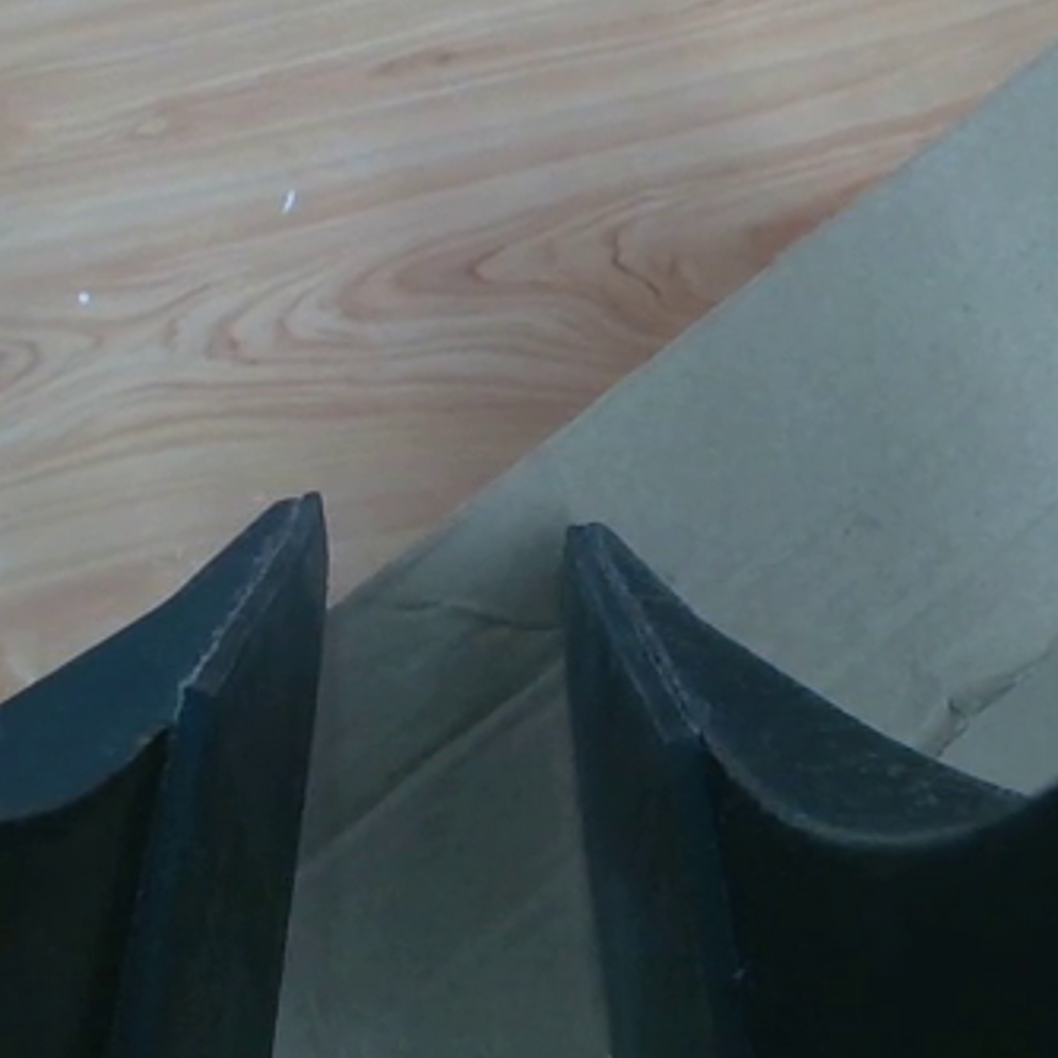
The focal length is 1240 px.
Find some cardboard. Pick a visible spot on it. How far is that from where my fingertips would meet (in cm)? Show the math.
Where the fingertips would meet: at (437, 536), depth ≈ 14.9 cm
Cardboard: at (989, 394), depth ≈ 15.7 cm
Ahead = object depth − fingertip depth = 15.7 − 14.9 = 0.8 cm
Right of the fingertips ≈ 7.0 cm
Down from the fingertips ≈ -1.7 cm
Straight-line distance = √(ahead² + right² + down²) = √(0.8² + 7.0² + (-1.7)²) = 7.2 cm
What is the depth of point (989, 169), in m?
0.165
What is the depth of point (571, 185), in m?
0.357
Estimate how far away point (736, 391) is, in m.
0.158
